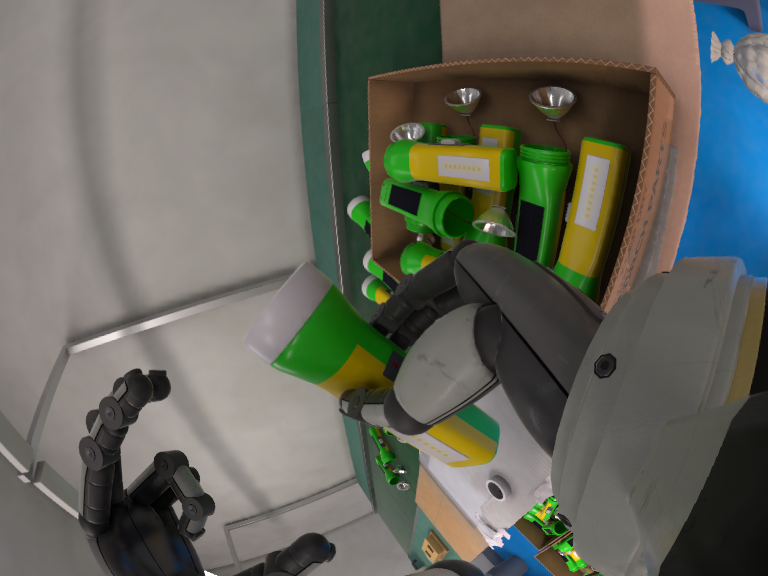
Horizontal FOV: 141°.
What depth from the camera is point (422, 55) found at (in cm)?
34.7

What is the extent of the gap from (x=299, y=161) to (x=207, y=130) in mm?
317

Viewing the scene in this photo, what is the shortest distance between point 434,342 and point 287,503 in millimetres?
2264

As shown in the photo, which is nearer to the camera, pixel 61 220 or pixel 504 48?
pixel 504 48

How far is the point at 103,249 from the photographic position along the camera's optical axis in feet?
2.25

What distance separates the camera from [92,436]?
68 millimetres

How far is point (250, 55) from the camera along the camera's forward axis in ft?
2.26

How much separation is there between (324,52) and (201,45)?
440 mm

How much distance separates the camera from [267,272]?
3.387 feet

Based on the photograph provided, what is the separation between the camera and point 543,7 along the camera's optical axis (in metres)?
0.18

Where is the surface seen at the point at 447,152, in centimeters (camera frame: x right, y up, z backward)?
(5.8, 12.4, -26.4)

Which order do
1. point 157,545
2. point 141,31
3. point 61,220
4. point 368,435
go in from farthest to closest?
point 368,435, point 61,220, point 141,31, point 157,545

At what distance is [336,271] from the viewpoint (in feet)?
2.98

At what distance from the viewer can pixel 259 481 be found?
1.46 metres

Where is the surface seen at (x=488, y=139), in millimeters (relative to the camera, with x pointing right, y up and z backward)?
(100, 142, -263)

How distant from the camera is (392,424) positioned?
9.3 centimetres

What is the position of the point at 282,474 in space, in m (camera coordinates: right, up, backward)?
(-0.593, -1.089, -1.530)

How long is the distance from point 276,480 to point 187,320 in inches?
46.71

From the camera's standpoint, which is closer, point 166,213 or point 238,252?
point 166,213

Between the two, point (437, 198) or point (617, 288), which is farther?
point (437, 198)

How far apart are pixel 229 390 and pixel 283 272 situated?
563mm

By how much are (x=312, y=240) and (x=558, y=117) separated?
3.123 feet

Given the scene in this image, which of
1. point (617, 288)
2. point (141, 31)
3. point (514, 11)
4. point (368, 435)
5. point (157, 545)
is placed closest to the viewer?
point (157, 545)
